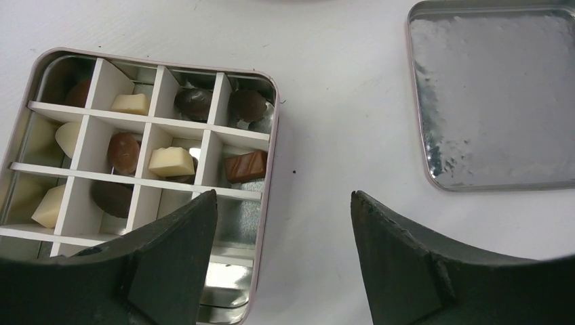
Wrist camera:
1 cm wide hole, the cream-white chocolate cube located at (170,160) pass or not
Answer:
No
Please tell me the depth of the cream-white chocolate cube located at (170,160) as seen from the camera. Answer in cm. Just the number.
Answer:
21.3
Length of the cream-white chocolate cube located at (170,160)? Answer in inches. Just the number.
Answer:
1.2
